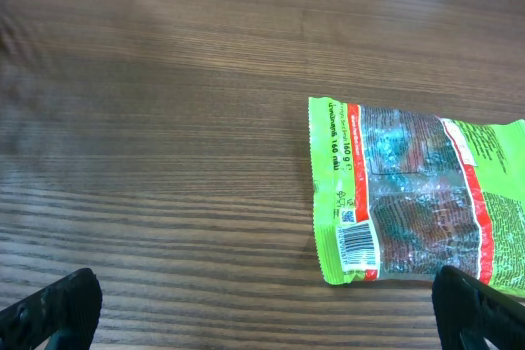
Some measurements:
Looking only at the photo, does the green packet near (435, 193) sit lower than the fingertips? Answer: no
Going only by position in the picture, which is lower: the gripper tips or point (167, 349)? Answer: point (167, 349)
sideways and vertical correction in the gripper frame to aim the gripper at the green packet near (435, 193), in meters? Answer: 0.110 m right, then 0.034 m down
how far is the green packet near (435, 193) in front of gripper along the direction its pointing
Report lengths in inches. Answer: 4.5 in
